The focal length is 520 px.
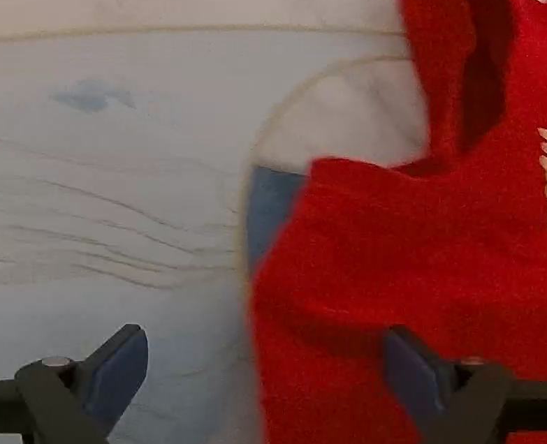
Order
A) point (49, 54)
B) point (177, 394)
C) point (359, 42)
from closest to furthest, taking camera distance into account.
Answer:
1. point (177, 394)
2. point (49, 54)
3. point (359, 42)

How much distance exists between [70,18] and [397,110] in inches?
6.43

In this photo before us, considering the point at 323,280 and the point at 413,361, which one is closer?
the point at 413,361

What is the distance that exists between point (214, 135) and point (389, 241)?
0.083 m

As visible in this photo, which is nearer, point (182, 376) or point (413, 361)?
point (413, 361)

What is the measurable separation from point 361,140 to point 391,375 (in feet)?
0.432

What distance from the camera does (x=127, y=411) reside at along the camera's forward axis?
152 millimetres

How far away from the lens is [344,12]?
27.3cm

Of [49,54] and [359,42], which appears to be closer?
[49,54]

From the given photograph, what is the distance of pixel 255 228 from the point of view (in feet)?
0.643

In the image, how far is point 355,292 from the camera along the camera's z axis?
16.6 centimetres

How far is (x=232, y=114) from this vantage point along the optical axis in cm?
21.8

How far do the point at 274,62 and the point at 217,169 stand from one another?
0.069 meters

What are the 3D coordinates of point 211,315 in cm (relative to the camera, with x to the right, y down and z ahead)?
(-2.1, 3.2, 17.6)

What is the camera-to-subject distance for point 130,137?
197mm

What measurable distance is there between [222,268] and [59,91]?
3.93 inches

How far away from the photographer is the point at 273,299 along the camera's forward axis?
0.526ft

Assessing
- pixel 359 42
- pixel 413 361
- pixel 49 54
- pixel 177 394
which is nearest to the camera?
pixel 413 361

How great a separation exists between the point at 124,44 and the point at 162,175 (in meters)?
0.071

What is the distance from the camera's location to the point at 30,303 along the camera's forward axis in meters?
0.157

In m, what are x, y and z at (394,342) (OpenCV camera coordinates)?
(0.030, 0.030, 0.126)

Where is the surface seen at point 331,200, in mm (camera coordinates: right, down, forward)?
(19, -7, 175)

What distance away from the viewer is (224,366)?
0.169 metres
